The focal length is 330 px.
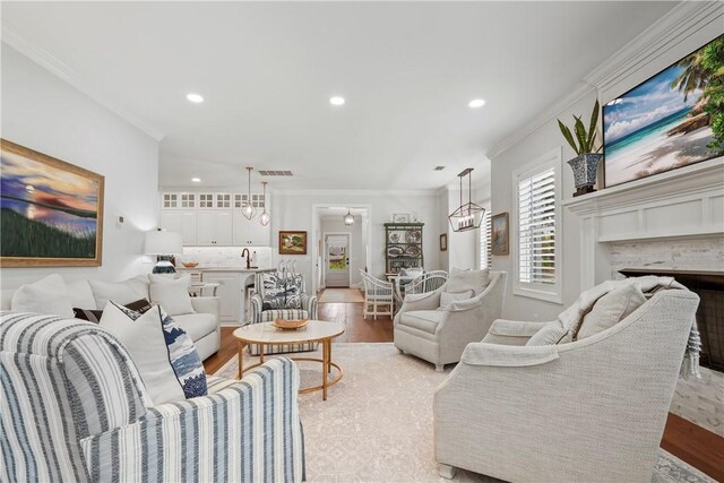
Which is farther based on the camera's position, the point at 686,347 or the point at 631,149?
the point at 631,149

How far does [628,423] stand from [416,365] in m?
2.07

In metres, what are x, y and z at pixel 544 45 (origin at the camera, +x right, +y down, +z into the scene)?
(1.31, -1.41, 2.39)

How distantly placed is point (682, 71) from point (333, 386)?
3.22 metres

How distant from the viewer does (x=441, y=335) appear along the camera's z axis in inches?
120

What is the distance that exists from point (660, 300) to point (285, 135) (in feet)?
12.6

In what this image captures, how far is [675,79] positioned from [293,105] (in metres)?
2.94

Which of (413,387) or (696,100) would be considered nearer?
(696,100)

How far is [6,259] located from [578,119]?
177 inches

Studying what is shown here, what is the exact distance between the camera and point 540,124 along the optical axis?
3625 millimetres

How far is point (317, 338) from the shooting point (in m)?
2.55

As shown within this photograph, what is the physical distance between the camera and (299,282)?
4.23 metres

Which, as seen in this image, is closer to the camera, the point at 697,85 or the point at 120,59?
the point at 697,85

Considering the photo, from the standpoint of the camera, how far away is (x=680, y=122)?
2.02 metres

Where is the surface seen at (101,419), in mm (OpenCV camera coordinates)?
(-615, 419, 784)

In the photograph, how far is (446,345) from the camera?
3.06 metres

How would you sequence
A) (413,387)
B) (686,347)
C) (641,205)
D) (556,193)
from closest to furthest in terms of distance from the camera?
(686,347), (641,205), (413,387), (556,193)

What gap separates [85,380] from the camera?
77 centimetres

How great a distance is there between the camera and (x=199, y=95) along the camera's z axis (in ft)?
10.2

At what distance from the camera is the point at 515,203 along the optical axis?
164 inches

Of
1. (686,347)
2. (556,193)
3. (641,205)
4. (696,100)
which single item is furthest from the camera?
(556,193)

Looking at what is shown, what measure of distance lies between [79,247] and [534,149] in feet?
15.2

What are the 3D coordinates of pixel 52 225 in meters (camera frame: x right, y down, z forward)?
(-2.47, -0.13, 2.66)
